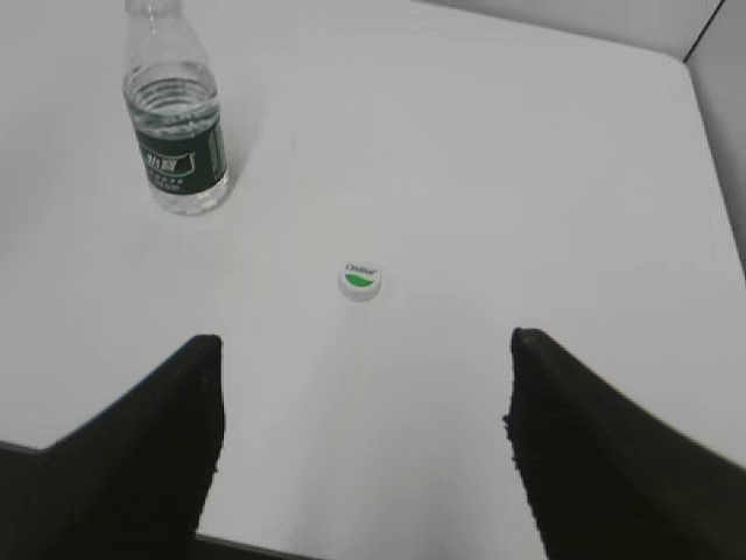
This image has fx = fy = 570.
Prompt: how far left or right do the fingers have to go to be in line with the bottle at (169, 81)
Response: Something like 5 in left.

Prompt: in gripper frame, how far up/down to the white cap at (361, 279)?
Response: Shift 5 in down.

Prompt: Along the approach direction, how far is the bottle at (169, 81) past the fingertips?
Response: Looks like 11 in.

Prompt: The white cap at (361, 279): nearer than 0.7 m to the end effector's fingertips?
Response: Yes.

